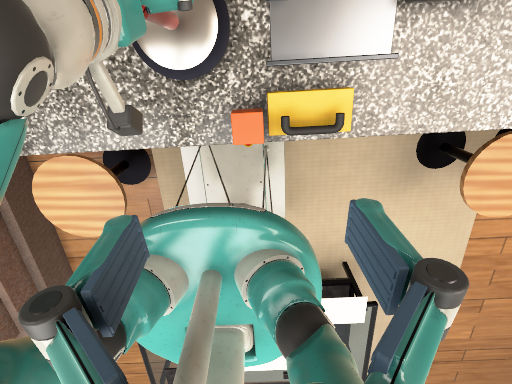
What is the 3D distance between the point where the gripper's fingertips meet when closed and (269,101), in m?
0.43

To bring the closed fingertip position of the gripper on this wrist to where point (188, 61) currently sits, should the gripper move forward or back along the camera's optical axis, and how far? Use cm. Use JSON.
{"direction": "forward", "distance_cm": 35.4}

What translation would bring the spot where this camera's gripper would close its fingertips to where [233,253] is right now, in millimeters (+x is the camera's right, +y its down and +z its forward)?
(-47, 123, 509)

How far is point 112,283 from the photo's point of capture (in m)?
0.10

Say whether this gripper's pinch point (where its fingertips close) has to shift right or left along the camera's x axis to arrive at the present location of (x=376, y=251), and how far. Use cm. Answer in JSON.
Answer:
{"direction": "right", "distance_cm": 5.0}

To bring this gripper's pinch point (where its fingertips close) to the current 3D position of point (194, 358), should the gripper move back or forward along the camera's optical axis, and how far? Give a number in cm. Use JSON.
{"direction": "forward", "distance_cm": 32.8}

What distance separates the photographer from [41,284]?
164.1 cm

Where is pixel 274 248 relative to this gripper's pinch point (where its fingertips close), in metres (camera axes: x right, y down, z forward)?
(0.046, 0.111, 0.503)

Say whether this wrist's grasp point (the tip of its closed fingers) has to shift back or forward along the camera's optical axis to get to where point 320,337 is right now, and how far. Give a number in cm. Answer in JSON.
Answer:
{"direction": "forward", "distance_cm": 28.6}

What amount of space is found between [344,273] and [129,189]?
1.44 meters

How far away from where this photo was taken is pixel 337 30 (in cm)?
50.2

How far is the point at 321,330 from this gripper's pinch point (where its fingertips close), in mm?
391

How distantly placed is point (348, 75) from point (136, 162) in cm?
130.8

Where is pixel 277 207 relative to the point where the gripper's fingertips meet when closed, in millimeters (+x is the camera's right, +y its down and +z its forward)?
(118, 65, 1352)

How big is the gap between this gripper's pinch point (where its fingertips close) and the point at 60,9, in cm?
15.6

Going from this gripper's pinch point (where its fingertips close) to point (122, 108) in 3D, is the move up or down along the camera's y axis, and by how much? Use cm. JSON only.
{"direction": "up", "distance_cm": 9.2}

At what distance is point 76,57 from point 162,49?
1.212 feet

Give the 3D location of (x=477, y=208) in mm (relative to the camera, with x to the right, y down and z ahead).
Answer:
(902, 67, 1151)

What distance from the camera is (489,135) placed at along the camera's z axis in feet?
4.89

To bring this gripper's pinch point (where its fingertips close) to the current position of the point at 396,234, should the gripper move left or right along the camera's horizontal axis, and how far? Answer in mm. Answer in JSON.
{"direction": "right", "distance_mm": 58}
